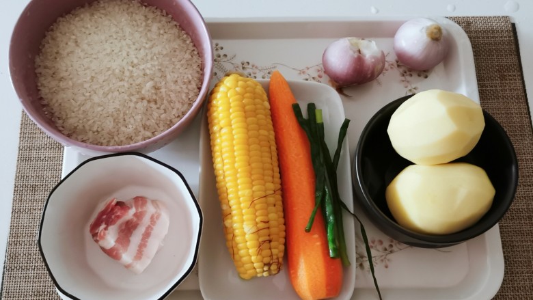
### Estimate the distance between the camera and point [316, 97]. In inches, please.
Point [316, 97] sits about 23.8 inches away.

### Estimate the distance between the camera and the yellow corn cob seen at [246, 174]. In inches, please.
The yellow corn cob seen at [246, 174] sits about 21.0 inches away.

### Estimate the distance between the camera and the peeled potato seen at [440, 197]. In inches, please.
The peeled potato seen at [440, 197] sits about 19.8 inches away.

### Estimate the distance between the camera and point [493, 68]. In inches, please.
Point [493, 68] sits about 25.3 inches away.

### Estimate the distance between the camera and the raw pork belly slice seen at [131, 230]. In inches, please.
The raw pork belly slice seen at [131, 230] sits about 21.5 inches away.

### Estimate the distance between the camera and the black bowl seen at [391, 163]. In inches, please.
The black bowl seen at [391, 163] sits about 22.4 inches away.

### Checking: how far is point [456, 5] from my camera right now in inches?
Around 26.6 inches.

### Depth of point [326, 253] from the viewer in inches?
About 21.2 inches.

